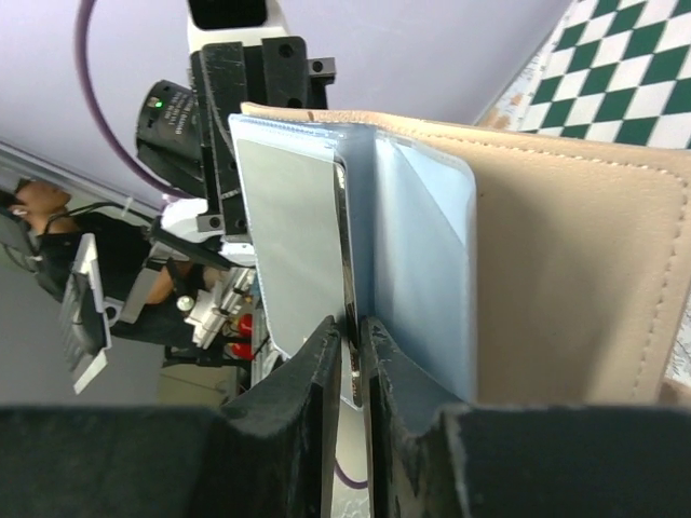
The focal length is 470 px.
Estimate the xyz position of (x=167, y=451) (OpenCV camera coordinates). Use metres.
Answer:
(-0.013, 0.014, 0.033)

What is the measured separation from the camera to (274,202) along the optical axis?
149mm

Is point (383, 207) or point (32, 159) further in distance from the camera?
point (32, 159)

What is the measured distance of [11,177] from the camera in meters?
0.70

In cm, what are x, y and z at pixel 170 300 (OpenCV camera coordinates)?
(-55.5, 13.2, 148.4)

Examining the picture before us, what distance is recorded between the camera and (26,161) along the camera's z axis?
693 millimetres

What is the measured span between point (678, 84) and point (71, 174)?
788 mm

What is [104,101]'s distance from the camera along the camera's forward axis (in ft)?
2.20

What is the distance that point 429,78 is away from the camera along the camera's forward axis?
71.9 cm

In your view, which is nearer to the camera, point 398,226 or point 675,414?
point 675,414

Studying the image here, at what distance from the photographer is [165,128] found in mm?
310

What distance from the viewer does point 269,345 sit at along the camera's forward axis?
1.03 metres

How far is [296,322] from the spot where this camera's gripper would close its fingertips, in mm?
26

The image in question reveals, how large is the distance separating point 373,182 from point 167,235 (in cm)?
50.6

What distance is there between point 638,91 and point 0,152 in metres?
0.82

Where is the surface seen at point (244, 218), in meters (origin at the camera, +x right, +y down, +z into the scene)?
(-0.052, -0.021, 0.244)

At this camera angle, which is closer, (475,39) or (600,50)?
(600,50)

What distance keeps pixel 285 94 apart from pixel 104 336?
56.1 centimetres

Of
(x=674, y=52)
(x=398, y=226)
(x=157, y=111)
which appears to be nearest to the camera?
(x=398, y=226)

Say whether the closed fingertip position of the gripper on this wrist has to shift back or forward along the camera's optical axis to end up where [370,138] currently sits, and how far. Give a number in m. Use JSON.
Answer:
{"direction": "back", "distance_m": 0.031}

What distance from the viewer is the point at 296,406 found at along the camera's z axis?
0.08 m

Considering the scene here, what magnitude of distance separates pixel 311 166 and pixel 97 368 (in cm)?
69.8

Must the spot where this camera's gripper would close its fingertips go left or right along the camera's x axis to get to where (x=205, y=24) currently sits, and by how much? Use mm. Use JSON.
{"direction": "left", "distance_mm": 78}

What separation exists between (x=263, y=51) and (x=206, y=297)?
4.280 feet

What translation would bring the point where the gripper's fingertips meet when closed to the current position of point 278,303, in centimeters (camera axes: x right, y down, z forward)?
(-2.7, -0.3, 2.6)

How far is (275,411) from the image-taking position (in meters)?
0.07

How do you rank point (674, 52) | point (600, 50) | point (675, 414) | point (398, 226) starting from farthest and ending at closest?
point (600, 50), point (674, 52), point (398, 226), point (675, 414)
